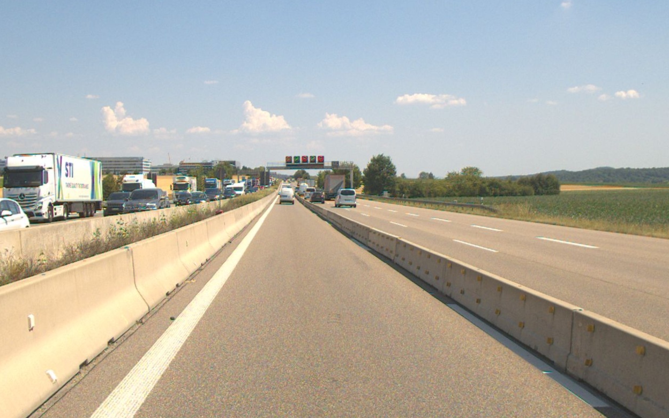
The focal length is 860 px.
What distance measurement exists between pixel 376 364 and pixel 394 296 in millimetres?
5261

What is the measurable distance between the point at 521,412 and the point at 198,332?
14.2 ft

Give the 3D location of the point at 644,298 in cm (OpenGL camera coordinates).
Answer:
(474, -130, -1343)

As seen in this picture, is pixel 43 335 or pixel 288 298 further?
pixel 288 298

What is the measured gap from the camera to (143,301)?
420 inches

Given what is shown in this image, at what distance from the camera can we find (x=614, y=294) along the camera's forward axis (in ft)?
45.8

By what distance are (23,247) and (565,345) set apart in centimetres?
1135

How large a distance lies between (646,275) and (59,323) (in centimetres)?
1331

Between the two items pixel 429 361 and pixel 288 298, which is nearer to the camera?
pixel 429 361

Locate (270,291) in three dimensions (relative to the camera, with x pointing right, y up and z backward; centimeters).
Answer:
(-101, -124, -1356)

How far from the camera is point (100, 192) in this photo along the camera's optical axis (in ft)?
215

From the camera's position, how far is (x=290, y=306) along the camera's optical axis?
11715mm

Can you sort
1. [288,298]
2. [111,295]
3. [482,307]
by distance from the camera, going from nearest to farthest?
1. [111,295]
2. [482,307]
3. [288,298]

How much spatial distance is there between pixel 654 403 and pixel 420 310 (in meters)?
5.64

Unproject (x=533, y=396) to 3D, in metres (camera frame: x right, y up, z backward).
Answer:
(1.54, -1.38, -6.77)

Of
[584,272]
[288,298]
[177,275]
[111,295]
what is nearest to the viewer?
[111,295]

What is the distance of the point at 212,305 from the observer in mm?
11839

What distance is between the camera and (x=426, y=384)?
708 cm

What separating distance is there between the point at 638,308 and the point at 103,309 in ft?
24.7

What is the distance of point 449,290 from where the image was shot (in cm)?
1331

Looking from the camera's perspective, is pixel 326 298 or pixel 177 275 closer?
pixel 326 298

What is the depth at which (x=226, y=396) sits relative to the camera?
6.50 m

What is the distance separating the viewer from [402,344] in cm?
900
